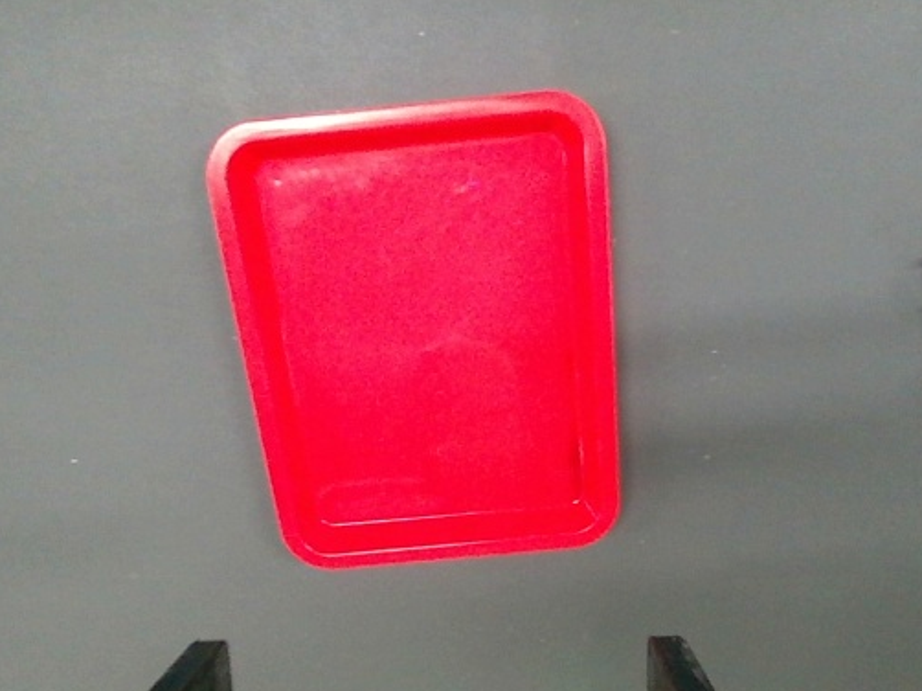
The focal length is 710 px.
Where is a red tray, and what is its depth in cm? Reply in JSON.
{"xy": [417, 256], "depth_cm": 51.6}
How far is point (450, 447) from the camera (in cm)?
56.5
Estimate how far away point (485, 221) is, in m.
0.508
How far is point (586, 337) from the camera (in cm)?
53.5
